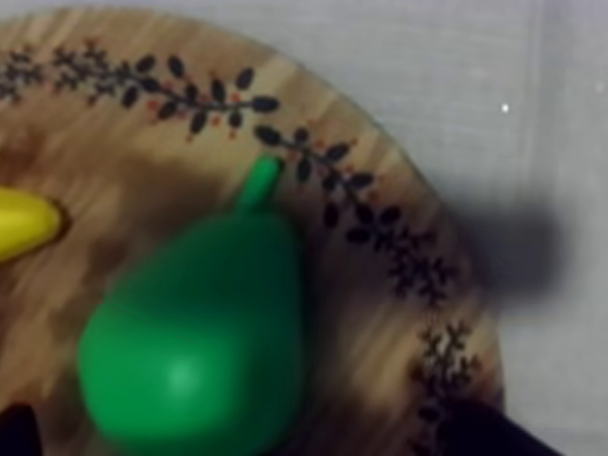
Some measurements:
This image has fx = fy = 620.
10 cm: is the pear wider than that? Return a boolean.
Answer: False
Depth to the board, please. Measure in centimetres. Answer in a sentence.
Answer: The image puts the board at a depth of 20.4 cm.
